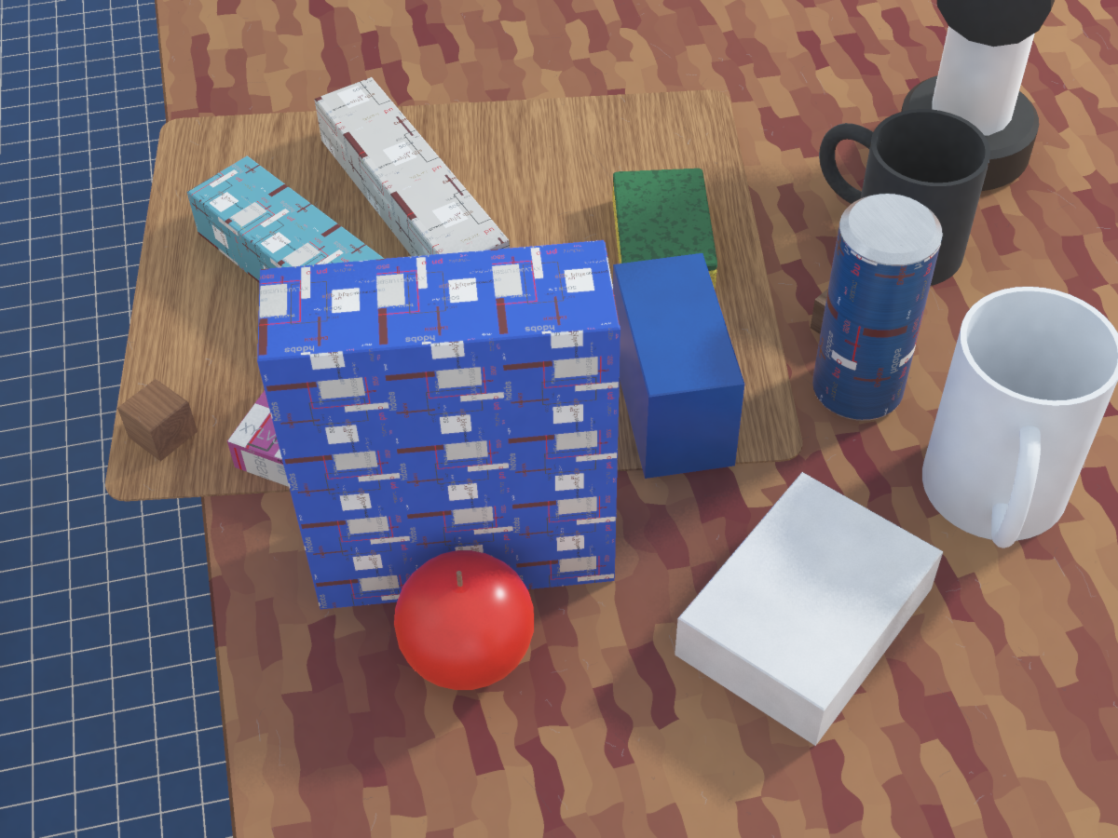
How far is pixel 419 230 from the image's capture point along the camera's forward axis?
3.060 ft

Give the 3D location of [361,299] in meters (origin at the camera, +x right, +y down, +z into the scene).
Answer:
(-0.088, -0.053, 0.674)

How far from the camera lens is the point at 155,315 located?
94.2cm

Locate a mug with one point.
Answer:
(921,158)

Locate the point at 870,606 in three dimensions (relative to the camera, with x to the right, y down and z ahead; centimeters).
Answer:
(15.5, 9.3, 75.8)

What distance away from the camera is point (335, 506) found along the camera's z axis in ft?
2.419

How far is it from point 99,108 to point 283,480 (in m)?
1.639

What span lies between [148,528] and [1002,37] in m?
1.228

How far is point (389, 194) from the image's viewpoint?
95.5cm

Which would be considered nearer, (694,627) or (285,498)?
(694,627)

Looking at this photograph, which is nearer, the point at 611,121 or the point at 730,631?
the point at 730,631

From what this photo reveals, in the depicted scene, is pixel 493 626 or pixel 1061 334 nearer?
pixel 493 626

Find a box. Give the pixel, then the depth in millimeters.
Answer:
[677, 366], 812 millimeters

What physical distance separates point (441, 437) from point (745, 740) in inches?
8.51

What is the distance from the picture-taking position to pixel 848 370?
0.848 metres

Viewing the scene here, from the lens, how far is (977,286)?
94.9 cm

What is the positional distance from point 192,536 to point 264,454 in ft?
3.312

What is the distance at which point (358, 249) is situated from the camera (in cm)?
92.2

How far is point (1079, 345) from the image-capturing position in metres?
0.797
